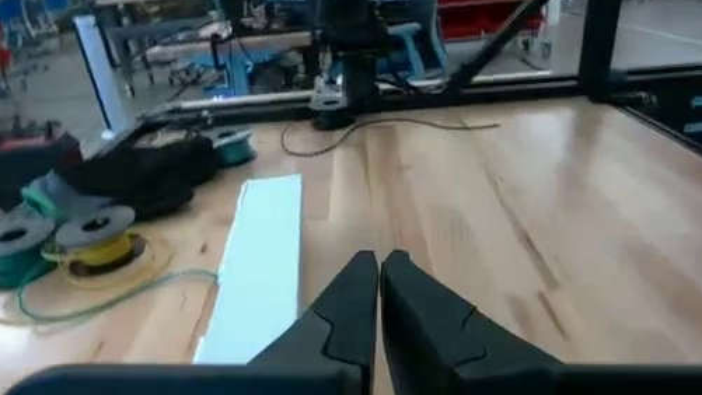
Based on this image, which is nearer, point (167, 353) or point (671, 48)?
point (167, 353)

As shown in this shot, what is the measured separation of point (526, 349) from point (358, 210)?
395 millimetres

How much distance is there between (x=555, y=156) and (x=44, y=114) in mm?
4320

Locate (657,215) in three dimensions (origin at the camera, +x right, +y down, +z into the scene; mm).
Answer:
(270, 15, 402)

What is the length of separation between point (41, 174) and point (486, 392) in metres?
3.060

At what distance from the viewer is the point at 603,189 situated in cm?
44.8

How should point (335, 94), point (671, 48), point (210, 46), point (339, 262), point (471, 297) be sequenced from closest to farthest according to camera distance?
point (471, 297), point (339, 262), point (335, 94), point (210, 46), point (671, 48)

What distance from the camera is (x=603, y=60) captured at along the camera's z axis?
2.253 ft

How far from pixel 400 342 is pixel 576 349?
0.800 ft

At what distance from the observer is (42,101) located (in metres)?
4.073

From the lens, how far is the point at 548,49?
3.745m

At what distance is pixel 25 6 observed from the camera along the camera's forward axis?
13.795 feet

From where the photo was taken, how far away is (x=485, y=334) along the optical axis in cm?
6.7

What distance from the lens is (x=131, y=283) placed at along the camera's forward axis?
382 millimetres

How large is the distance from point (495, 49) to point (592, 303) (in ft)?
1.580

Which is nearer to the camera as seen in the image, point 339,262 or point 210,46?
point 339,262

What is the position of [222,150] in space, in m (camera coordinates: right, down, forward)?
(-0.165, -0.060, 0.576)

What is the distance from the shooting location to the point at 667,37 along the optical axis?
3.526m

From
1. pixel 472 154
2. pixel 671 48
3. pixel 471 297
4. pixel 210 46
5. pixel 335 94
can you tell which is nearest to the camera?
pixel 471 297

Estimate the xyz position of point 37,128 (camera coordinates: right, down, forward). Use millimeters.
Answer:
(-2028, -448, 2853)

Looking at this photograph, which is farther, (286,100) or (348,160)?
(286,100)

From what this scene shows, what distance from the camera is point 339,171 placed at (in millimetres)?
545

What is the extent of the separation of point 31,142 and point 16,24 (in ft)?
8.364
